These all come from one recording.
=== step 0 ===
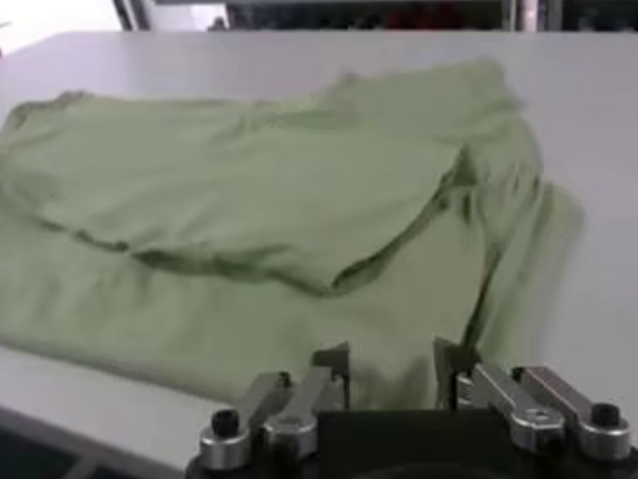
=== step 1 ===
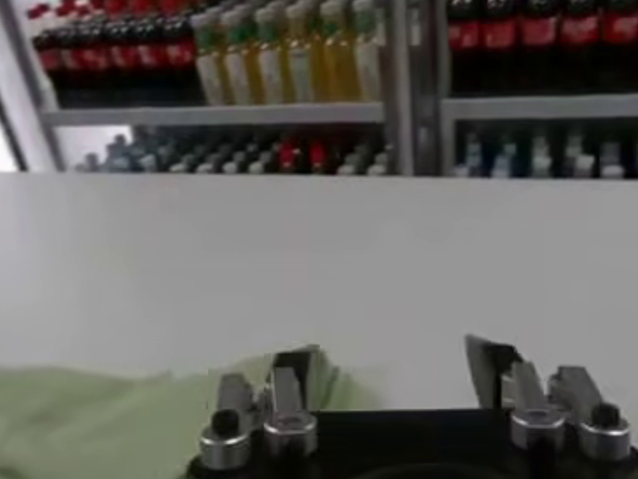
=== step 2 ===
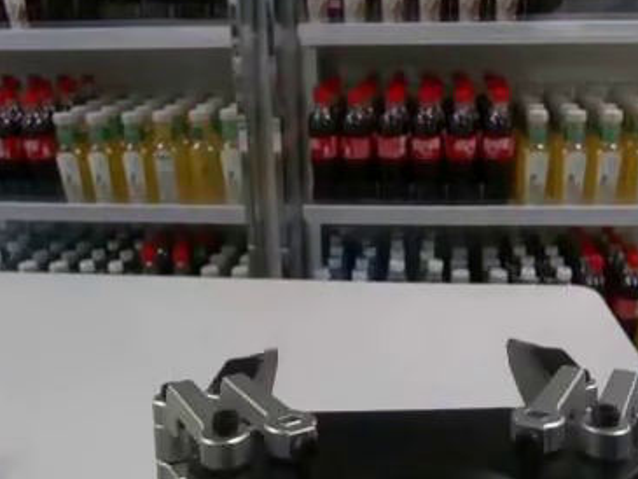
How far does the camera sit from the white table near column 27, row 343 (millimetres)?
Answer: 588 millimetres.
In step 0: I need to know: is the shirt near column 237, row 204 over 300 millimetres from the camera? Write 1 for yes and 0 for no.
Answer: 1
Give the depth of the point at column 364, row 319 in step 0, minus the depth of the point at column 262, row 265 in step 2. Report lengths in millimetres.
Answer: -866 millimetres.
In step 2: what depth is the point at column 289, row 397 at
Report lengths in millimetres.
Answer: 479 millimetres.
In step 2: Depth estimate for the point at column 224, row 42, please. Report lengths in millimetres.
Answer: 1132 millimetres.
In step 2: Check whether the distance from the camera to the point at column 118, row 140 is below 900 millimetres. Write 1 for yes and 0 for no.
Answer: 0
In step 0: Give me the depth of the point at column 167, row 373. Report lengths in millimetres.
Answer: 319 millimetres.
